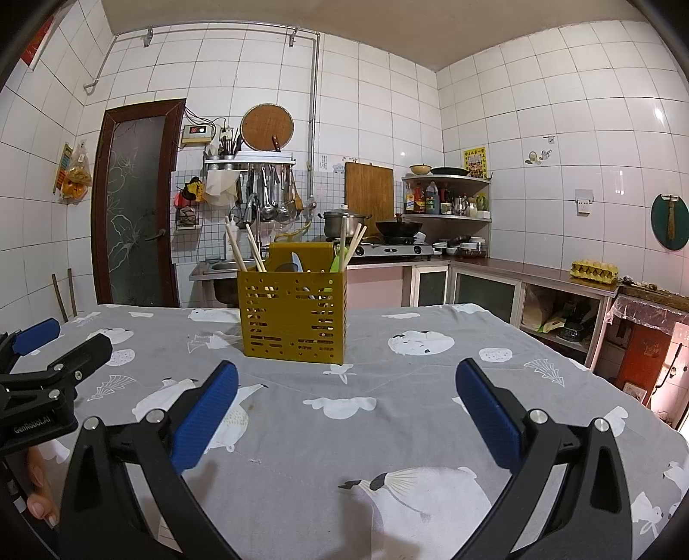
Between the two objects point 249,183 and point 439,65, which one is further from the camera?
point 439,65

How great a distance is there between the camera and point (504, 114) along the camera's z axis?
1535mm

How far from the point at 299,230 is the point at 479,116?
1.841 m

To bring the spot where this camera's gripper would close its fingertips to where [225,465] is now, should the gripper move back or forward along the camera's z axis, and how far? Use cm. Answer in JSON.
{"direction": "forward", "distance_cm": 3.6}

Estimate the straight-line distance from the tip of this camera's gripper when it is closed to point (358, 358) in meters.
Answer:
0.254

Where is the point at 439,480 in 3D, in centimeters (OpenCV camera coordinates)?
(7.3, 15.4, 15.6)

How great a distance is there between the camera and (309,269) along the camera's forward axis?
16.45 inches

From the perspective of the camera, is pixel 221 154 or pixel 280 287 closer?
pixel 280 287

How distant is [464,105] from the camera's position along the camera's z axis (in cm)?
187.3

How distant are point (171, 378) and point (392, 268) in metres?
1.348

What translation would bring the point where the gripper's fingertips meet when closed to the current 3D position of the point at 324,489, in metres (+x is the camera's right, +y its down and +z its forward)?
(-0.017, 0.118, 0.024)

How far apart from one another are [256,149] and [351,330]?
1527 mm

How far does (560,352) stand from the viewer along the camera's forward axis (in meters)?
1.079

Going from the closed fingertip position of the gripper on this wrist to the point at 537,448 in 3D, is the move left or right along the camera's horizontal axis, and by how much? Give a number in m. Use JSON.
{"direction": "right", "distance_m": 0.048}

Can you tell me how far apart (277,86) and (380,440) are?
2.064 m

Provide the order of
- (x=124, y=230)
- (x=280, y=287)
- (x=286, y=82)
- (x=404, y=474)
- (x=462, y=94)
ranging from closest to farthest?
(x=404, y=474), (x=280, y=287), (x=124, y=230), (x=286, y=82), (x=462, y=94)

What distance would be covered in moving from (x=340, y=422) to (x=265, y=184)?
5.147ft

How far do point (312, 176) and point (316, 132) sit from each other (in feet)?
1.230

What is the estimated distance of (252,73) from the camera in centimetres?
137.0

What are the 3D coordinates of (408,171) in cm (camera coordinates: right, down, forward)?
(53.9, -95.0, 208.1)

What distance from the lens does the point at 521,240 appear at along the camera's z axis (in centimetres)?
165.2

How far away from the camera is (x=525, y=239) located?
1625 millimetres

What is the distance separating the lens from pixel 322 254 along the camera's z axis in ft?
1.353

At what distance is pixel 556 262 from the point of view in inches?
55.32

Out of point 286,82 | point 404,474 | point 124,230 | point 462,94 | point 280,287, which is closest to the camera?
point 404,474

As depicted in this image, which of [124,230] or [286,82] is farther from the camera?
[286,82]

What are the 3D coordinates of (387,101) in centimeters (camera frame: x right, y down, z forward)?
(35.9, -155.6, 187.5)
